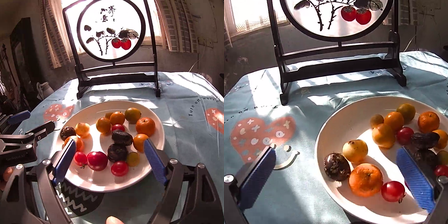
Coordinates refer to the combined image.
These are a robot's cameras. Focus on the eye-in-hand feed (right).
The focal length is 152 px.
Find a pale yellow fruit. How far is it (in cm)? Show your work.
Location: (355, 151)
Edges: (343, 144), (366, 156)
Span in the image = sqrt((366 - 343)^2 + (156 - 144)^2) = 26 px
Actual span ≈ 3.7 cm
Depth = focal length * actual span / span in the image = 152 * 3.7 / 26 = 21.6 cm
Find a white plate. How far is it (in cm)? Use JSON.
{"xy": [335, 130], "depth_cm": 27.0}
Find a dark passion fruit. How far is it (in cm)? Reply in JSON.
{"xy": [336, 166], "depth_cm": 18.7}
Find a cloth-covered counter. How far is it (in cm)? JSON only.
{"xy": [291, 206], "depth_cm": 17.7}
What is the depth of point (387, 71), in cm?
49.5
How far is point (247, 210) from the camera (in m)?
0.162
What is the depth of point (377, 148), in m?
0.245
